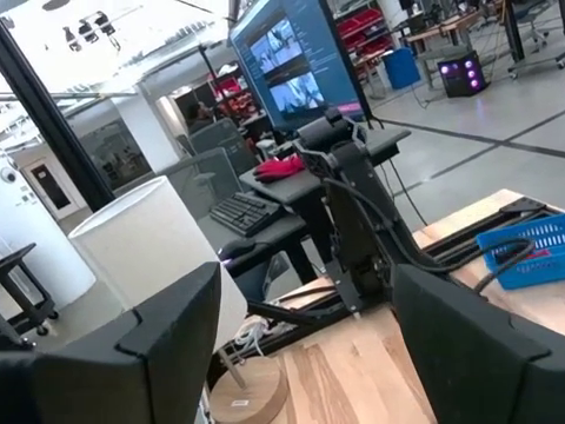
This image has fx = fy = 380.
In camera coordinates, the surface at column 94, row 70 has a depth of 466 cm.
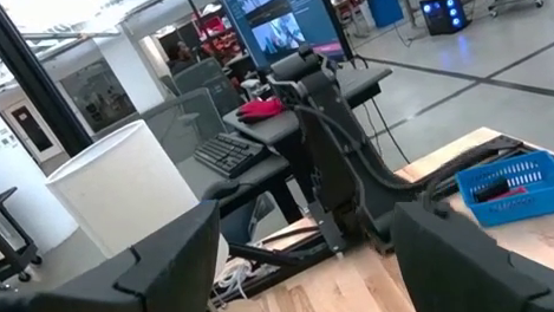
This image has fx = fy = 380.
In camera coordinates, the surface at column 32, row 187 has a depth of 390 cm.
